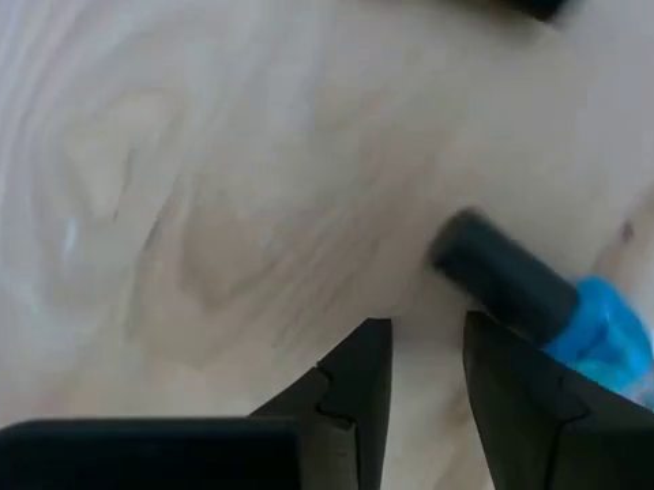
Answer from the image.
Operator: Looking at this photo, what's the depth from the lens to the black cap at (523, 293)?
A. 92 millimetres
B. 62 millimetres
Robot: A.
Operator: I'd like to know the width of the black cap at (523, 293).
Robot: 15 millimetres.
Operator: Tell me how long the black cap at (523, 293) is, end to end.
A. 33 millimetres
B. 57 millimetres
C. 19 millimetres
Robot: A.
